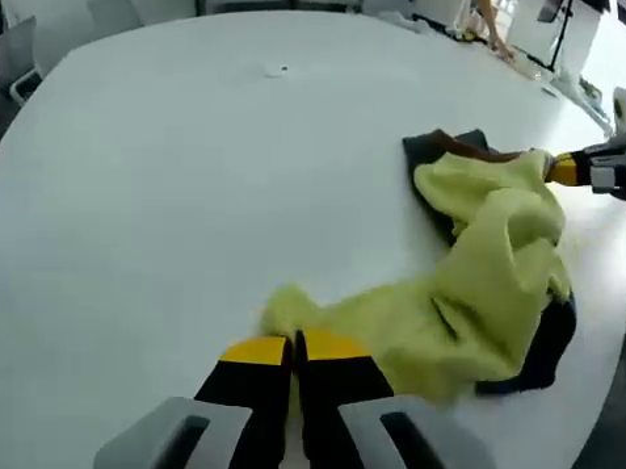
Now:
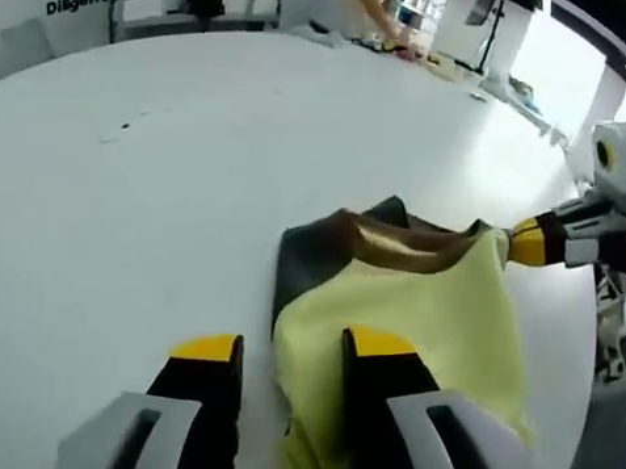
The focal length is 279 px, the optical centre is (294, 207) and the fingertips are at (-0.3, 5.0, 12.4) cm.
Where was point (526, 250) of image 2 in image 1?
[562, 173]
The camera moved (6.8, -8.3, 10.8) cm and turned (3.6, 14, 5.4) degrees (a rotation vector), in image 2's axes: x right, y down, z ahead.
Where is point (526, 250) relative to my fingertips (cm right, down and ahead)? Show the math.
Match in image 1: (562, 173)
Lens distortion: too large to triangulate
Estimated depth ~ 16.2 cm
Right of the camera ~ 18.4 cm
Down from the camera ~ 3.4 cm
From the fingertips = (right, down, depth) - fingertips = (18.4, 3.4, 16.2) - (-0.3, 5.0, 12.4) = (18.7, -1.6, 3.8) cm
Is that point where the fingertips would close? no
